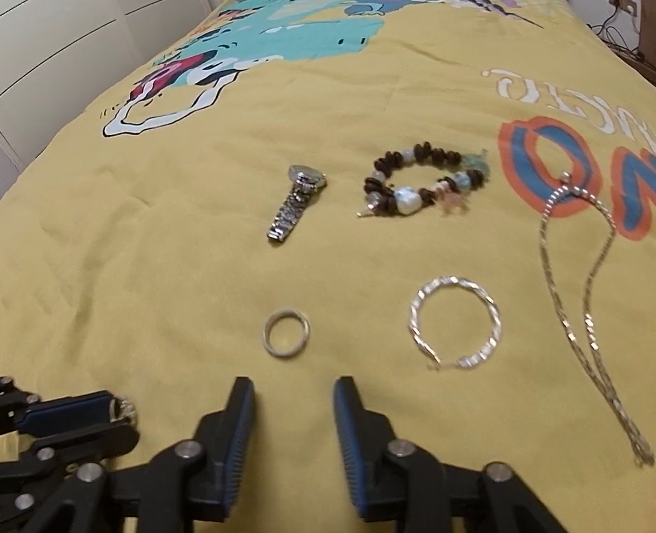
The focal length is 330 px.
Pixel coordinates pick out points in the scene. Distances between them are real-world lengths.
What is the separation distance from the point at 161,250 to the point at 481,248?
181 mm

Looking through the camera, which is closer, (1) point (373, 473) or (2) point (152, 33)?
(1) point (373, 473)

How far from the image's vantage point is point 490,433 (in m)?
0.100

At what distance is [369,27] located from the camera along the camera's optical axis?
44.4 centimetres

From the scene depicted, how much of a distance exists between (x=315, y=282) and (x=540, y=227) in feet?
0.410

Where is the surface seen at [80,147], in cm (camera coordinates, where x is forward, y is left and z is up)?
(38.8, 37.6, 20.0)

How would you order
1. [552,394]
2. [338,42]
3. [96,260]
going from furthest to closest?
1. [338,42]
2. [96,260]
3. [552,394]

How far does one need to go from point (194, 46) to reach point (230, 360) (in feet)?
2.542

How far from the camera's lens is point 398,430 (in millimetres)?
107

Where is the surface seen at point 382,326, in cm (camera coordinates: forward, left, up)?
(13.3, -2.3, -2.4)

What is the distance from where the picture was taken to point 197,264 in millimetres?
174

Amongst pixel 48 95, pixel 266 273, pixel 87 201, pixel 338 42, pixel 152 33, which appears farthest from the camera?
pixel 152 33

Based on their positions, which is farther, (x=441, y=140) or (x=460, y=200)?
(x=441, y=140)

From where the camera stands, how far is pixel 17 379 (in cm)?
15.4

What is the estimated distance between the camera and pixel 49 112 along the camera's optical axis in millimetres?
793

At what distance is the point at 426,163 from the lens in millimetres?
190

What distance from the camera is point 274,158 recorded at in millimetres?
220

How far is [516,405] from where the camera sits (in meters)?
0.104

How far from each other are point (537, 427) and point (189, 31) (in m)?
1.968

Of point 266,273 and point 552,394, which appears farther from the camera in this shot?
point 266,273

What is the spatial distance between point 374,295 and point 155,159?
242mm

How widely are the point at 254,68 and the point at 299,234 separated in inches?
12.32

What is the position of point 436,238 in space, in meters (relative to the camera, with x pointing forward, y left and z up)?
(0.156, -0.053, 0.014)
